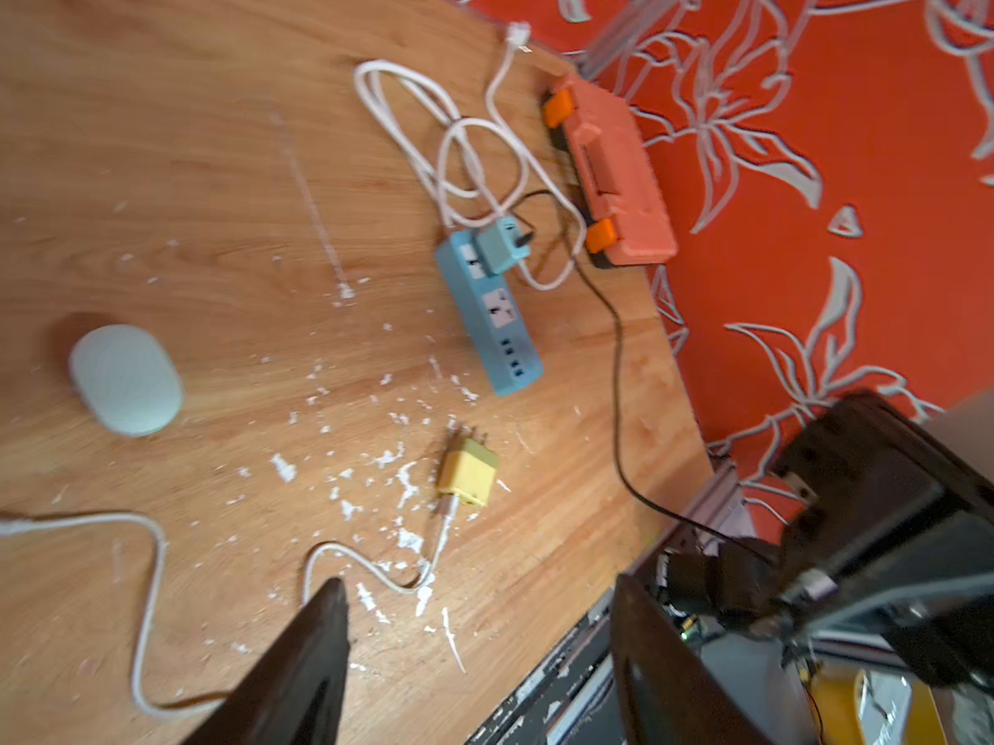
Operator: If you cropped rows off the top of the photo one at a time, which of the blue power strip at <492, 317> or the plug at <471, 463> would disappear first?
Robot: The blue power strip
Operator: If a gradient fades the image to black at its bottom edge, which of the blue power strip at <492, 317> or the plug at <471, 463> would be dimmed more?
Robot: The plug
